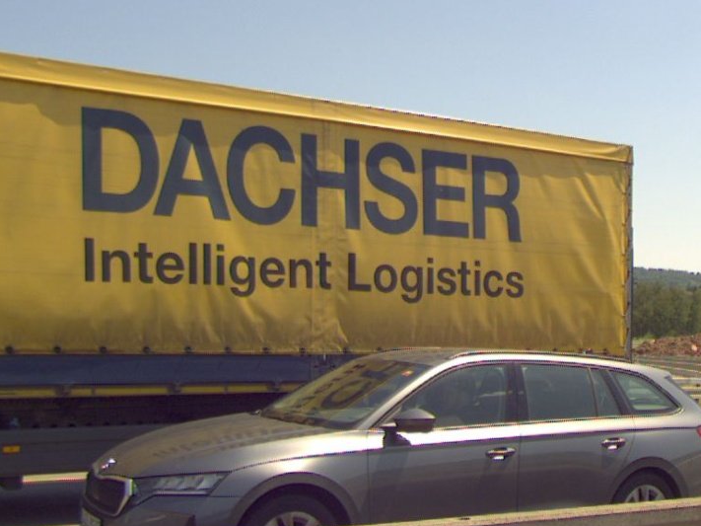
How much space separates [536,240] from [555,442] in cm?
412

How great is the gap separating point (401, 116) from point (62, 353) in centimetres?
380

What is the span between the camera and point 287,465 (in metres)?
5.45

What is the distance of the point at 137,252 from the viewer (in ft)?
26.9

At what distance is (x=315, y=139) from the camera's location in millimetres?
9031

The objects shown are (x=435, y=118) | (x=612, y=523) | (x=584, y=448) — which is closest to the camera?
(x=612, y=523)

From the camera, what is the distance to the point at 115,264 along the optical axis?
8147 millimetres

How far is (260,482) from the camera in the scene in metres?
5.46

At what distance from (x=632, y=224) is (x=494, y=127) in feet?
6.70

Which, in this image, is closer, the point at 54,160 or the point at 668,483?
the point at 668,483

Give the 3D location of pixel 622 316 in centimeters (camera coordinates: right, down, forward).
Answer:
(303, 56, 1058)

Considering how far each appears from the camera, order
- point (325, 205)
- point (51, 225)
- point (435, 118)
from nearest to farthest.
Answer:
point (51, 225)
point (325, 205)
point (435, 118)

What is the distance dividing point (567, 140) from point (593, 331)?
6.58ft

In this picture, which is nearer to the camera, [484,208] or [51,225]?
[51,225]

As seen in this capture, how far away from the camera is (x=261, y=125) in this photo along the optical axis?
8818 millimetres

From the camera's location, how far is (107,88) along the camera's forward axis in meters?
8.31

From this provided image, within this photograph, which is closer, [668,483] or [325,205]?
[668,483]

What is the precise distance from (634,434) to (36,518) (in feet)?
15.6

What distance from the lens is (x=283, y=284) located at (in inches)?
346

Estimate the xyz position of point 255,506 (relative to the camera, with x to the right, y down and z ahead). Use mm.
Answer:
(-508, 1274, 5248)

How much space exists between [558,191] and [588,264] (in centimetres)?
83

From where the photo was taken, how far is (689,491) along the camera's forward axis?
22.2 feet

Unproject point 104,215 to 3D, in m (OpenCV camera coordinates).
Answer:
(-1.98, -0.35, 8.15)
